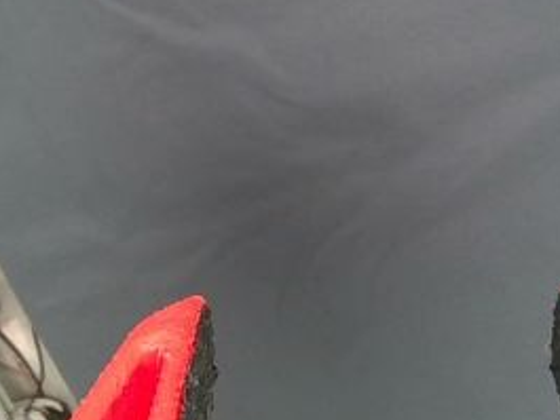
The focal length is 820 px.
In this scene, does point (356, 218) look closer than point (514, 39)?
No

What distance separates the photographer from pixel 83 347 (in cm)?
34.6

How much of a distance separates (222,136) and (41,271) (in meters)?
0.094

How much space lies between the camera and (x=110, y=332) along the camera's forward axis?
0.342 m

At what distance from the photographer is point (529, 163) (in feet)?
0.989

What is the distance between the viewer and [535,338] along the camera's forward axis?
33.9 centimetres

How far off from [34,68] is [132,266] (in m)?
0.087

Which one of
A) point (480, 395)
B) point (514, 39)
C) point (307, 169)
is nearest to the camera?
point (514, 39)

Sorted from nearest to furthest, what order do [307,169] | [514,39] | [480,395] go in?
[514,39]
[307,169]
[480,395]

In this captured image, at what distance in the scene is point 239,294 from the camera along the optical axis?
332mm

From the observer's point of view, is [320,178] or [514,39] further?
[320,178]

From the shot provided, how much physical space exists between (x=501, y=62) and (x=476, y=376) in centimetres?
13.9

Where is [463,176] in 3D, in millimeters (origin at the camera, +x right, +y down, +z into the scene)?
(69, -13, 305)

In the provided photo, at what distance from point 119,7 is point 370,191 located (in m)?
0.114

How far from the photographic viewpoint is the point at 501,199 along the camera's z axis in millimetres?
309

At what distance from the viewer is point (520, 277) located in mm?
325

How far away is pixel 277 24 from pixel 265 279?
10.4cm

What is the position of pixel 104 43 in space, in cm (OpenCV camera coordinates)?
(-6.1, -5.9, 28.4)

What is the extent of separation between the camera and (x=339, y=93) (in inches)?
11.44

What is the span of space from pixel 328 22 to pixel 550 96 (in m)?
0.085

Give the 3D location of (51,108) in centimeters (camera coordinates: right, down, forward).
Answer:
(-8.3, -3.7, 29.6)

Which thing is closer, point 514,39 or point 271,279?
point 514,39

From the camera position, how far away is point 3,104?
0.297 metres
